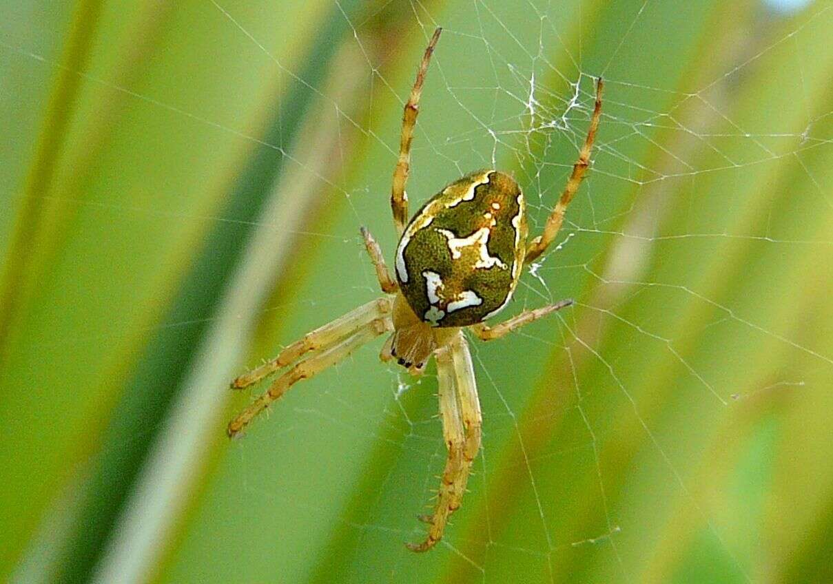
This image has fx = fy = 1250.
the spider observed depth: 6 cm
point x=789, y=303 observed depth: 5 cm
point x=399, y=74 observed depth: 6 cm
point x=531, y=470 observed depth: 5 cm
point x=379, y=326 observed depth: 7 cm
